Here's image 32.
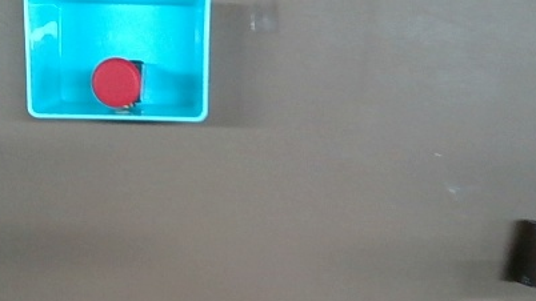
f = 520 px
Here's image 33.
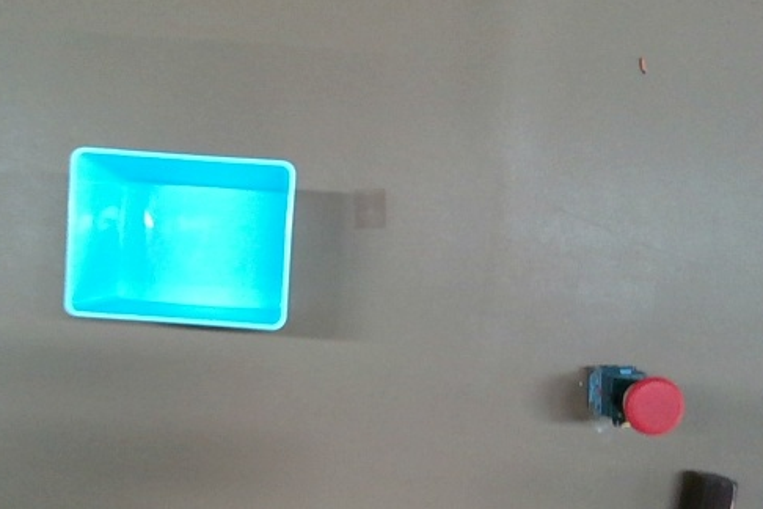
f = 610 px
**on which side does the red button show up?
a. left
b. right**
b

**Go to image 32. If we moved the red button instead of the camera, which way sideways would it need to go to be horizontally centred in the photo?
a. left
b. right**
b

